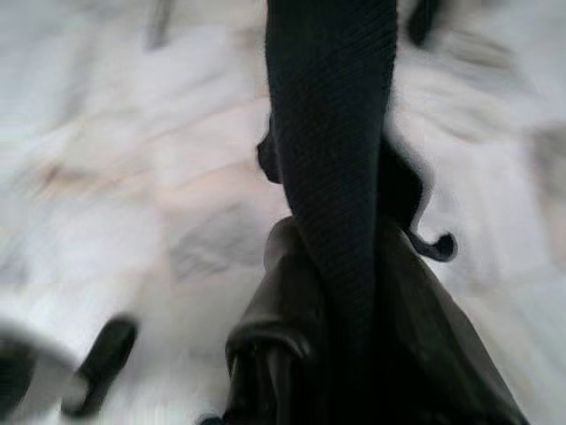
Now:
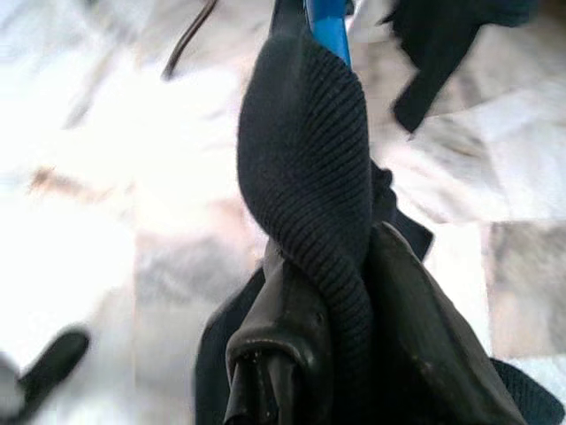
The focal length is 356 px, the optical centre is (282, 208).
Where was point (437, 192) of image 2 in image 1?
[467, 111]
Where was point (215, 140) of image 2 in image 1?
[219, 102]
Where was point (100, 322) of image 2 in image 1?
[142, 308]
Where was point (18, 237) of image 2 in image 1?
[43, 238]
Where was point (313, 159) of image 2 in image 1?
moved
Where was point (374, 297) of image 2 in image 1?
on the gripper
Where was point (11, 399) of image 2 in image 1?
[73, 393]
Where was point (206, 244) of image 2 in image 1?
[232, 211]
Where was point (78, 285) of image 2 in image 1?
[112, 274]
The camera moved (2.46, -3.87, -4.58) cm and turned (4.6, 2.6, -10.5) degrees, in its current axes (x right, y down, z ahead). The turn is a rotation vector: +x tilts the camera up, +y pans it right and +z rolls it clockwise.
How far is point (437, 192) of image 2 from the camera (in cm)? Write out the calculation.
Same point in image 1: (467, 111)
Lens distortion: small
Corrected for the turn = (467, 111) rotated by (-4.6, -2.6, 10.5) degrees = (456, 175)
Shift in x = 456 − 437 = 19 px
Pixels from centre = 456 − 282 = 174 px
Depth = (focal length × move right − pixels from centre × move ahead) / shift = (356 × 2.46 − 174 × (-4.58)) / 19 = (875.76 − (-796.92)) / 19 = 1672.68 / 19 = 88.0 cm
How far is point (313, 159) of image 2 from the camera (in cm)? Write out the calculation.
Same point in image 1: it moved, so can't triangulate
Estimated depth ≈ 6.5 cm
